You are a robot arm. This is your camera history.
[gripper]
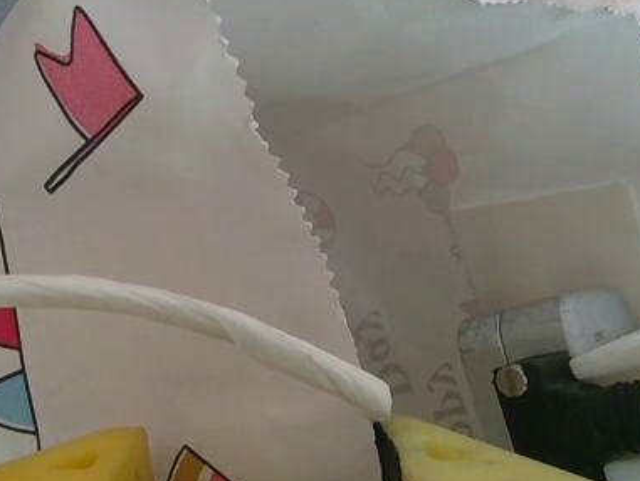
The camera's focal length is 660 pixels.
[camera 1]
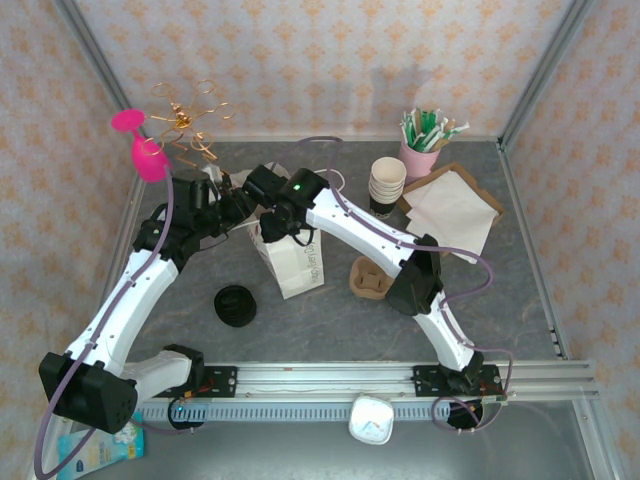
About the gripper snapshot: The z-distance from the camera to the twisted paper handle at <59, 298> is 0.083 m.
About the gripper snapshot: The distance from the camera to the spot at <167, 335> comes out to 0.094 m.
